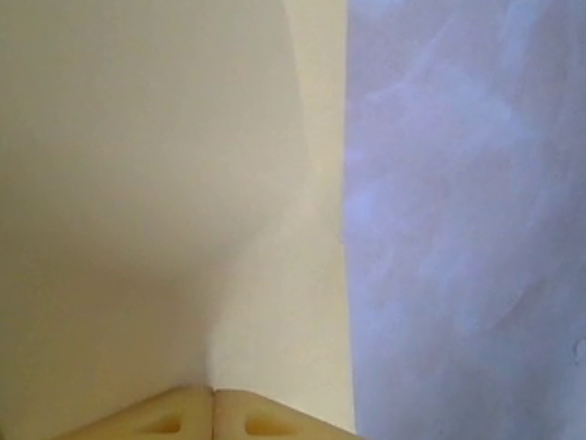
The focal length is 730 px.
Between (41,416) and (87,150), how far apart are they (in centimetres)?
2.9

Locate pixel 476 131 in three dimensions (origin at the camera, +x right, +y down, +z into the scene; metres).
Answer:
(0.032, -0.016, 0.133)

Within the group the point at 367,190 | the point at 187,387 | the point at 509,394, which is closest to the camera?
the point at 187,387

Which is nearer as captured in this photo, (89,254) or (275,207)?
(89,254)

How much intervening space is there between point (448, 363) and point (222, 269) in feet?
0.237

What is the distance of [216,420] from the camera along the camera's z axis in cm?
8.2

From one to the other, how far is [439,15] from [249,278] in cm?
5.3

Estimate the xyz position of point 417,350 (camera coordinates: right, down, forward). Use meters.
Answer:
(0.022, 0.023, 0.136)

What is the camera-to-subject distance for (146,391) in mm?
86

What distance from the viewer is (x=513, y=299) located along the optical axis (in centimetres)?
16.3

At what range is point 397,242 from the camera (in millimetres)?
122

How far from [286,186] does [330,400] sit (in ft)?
0.133

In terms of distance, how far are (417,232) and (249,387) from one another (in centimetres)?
4.2

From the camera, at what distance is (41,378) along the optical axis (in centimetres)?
7.4

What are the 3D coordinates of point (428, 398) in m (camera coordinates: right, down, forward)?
(0.025, 0.034, 0.145)

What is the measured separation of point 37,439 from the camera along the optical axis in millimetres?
76

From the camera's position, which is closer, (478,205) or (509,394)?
(478,205)

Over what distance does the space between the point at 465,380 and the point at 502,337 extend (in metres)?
0.015

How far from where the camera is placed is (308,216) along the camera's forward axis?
0.328ft

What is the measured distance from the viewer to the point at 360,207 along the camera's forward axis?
0.367 feet

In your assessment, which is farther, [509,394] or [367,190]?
[509,394]

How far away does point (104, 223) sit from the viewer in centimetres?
7.4

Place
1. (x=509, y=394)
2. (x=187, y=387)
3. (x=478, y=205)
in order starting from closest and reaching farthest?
(x=187, y=387) < (x=478, y=205) < (x=509, y=394)
